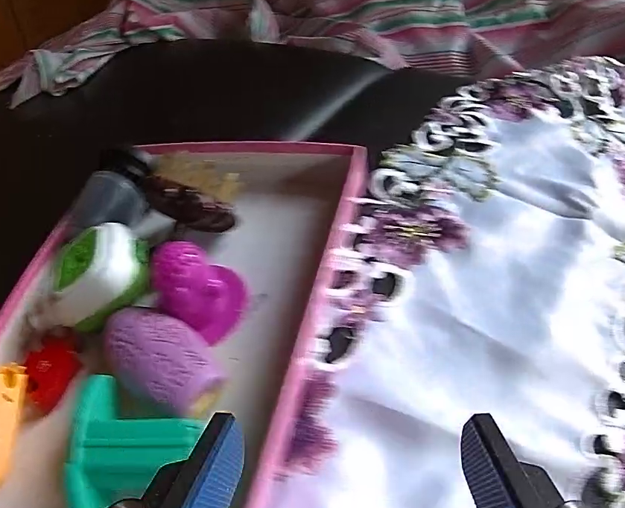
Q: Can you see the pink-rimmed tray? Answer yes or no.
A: yes
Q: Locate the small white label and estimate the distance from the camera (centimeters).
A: I can't find the small white label in this picture.
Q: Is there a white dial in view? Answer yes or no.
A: no
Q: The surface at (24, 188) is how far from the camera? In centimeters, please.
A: Depth: 39 cm.
